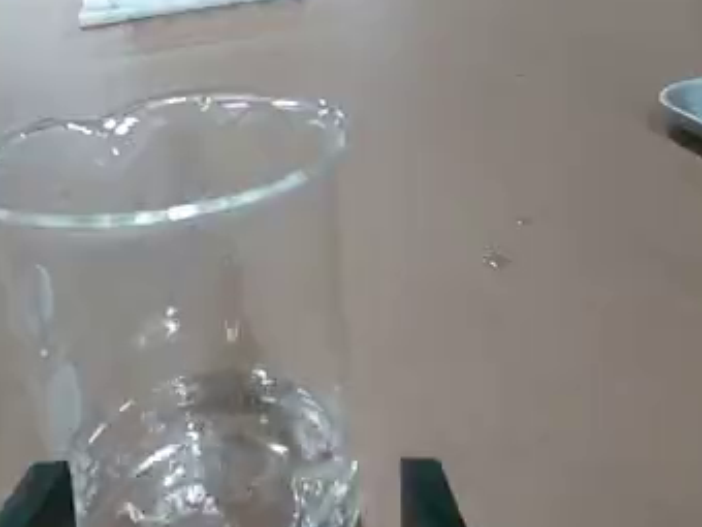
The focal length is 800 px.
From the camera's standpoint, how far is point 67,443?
166mm

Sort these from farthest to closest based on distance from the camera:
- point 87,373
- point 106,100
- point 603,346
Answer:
point 106,100
point 603,346
point 87,373

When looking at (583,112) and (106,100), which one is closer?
(583,112)

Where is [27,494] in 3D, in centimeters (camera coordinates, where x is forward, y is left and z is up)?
(12.9, 5.3, -3.8)

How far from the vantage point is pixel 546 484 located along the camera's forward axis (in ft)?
0.672

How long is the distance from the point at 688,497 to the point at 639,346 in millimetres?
59

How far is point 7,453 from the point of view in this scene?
229 millimetres

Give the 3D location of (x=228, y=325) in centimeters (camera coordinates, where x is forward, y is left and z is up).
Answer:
(15.8, 2.4, -1.2)

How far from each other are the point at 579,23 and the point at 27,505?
52.9 cm

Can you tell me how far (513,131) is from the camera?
40.2 cm

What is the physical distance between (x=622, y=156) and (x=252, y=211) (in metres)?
0.260

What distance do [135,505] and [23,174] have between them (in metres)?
0.072

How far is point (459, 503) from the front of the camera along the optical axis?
20.2cm

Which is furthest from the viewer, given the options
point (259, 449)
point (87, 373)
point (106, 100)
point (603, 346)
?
point (106, 100)

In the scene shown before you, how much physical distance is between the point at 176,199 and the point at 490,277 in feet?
0.502

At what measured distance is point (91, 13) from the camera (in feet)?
2.447

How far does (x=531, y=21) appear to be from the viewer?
57.8 centimetres

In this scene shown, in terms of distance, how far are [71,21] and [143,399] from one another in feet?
2.356

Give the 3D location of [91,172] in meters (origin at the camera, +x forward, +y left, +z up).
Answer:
(0.158, 0.053, 0.018)

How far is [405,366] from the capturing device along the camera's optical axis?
25.0 cm

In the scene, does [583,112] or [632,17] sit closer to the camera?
[583,112]

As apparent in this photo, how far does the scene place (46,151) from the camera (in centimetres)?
15.5

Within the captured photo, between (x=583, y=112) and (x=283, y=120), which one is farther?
(x=583, y=112)
